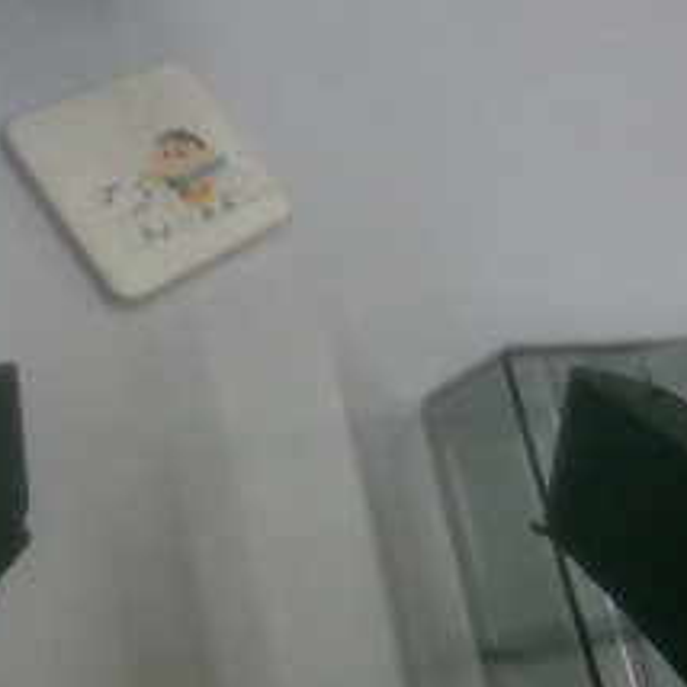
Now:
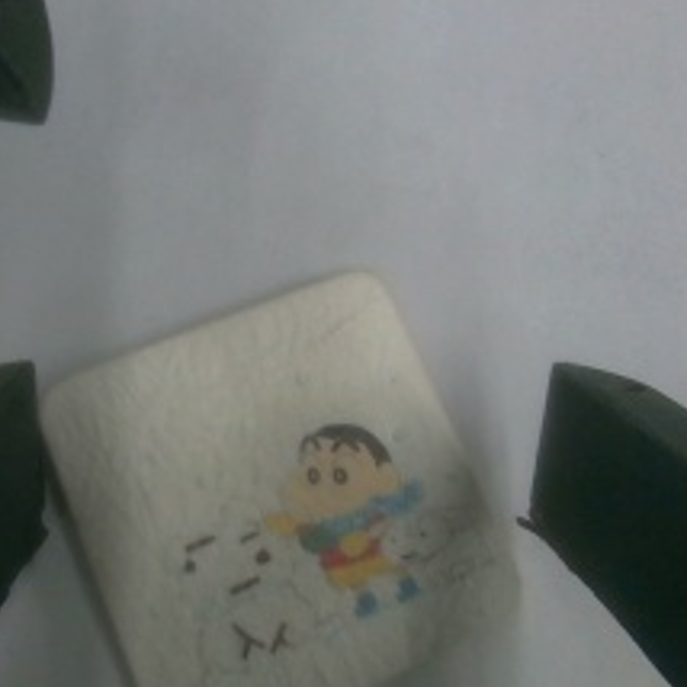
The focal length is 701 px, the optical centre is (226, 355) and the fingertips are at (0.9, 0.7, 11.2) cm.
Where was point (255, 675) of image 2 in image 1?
[156, 248]
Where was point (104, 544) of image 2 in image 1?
[55, 190]
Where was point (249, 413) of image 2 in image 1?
[126, 127]
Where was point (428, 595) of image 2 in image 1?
[241, 209]
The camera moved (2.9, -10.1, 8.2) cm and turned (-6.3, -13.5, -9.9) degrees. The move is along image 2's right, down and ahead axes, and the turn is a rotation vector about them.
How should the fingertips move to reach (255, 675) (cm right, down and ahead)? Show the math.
Match in image 1: (156, 248)
Lens distortion: small
With the camera's turn undone = (156, 248) rotated by (6.3, 13.5, 9.9) degrees = (349, 170)
Parallax in y = 170 - 675 = -505 px
Pixels from centre = 170 - 355 = -185 px
Depth = (focal length * move down - pixels from centre * move ahead) / parallax = (701 * (-10.1) - (-185) * 8.2) / (-505) = (-7080.1 - (-1517)) / (-505) = -5563.1 / (-505) = 11.0 cm
Right of the camera = (x - centre x) * depth / focal length = (255 - 226) * 11.0 / 701 = 0.5 cm
Down from the camera = (y - centre y) * depth / focal length = (675 - 355) * 11.0 / 701 = 5.0 cm
Offset = (right, down, depth) - fingertips = (0.5, 5.0, 11.0) - (0.9, 0.7, 11.2) = (-0.4, 4.3, -0.2) cm
Between the fingers? no
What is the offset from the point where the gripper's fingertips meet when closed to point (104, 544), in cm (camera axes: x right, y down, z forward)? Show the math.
Match in image 1: (55, 190)
Lens distortion: small
With the camera's turn undone = (55, 190) rotated by (6.3, 13.5, 9.9) degrees = (258, 98)
Parallax in y = 98 - 544 = -446 px
Pixels from centre = 98 - 355 = -257 px
Depth = (focal length * move down - pixels from centre * move ahead) / parallax = (701 * (-10.1) - (-257) * 8.2) / (-446) = (-7080.1 - (-2107.4)) / (-446) = -4972.7 / (-446) = 11.1 cm
Right of the camera = (x - centre x) * depth / focal length = (104 - 226) * 11.1 / 701 = -1.9 cm
Down from the camera = (y - centre y) * depth / focal length = (544 - 355) * 11.1 / 701 = 3.0 cm
Offset = (right, down, depth) - fingertips = (-1.9, 3.0, 11.1) - (0.9, 0.7, 11.2) = (-2.8, 2.3, -0.1) cm
Between the fingers? no
